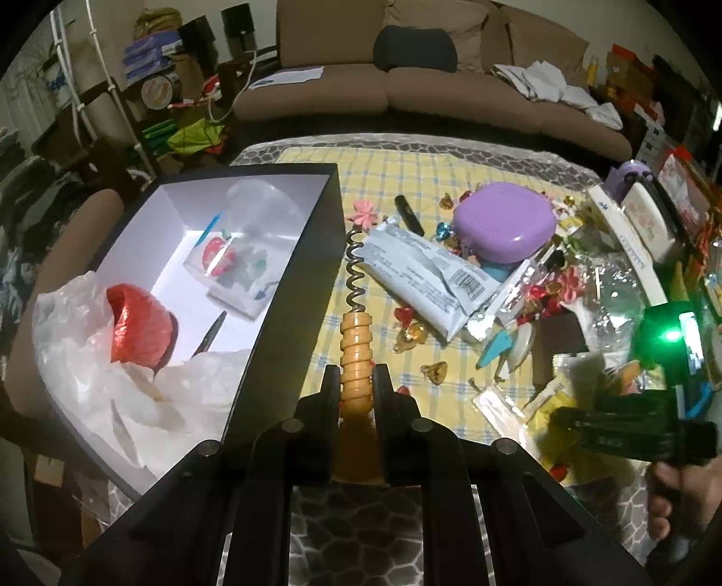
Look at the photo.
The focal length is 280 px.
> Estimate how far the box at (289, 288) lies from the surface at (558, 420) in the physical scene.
10.6 inches
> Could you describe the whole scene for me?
A table with a yellow checked cloth is covered in a jumble of small items, including a purple rounded object, a silvery packet and shiny trinkets. An open box with a white interior sits on the left, holding plastic bags and a few other things. A brown sofa with cushions stands behind the table, and a hand holding another gripper-like device with a green light is at the right.
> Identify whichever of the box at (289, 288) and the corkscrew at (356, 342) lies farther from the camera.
The box
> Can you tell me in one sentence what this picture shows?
A gripper reaches over a cluttered table in a living room, with an open box on the left and many small items spread on a checked cloth.
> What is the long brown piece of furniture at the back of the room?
A sofa
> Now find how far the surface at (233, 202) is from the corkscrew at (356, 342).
9.3 inches
